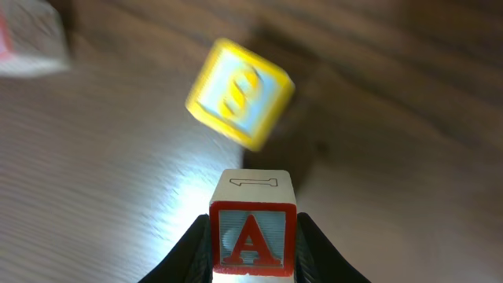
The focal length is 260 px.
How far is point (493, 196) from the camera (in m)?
0.117
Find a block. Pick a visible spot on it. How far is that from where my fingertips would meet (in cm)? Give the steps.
Where the fingertips would meet: at (248, 234), depth ≈ 9.5 cm
Block: at (252, 204), depth ≈ 8.7 cm
Ahead = object depth - fingertip depth = 8.7 - 9.5 = -0.8 cm
Right of the fingertips ≈ 0.1 cm
Down from the fingertips ≈ -1.3 cm
Total distance = sqrt(ahead^2 + right^2 + down^2) = sqrt((-0.8)^2 + 0.1^2 + (-1.3)^2) = 1.5 cm
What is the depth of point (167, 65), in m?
0.124
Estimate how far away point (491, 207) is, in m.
0.118
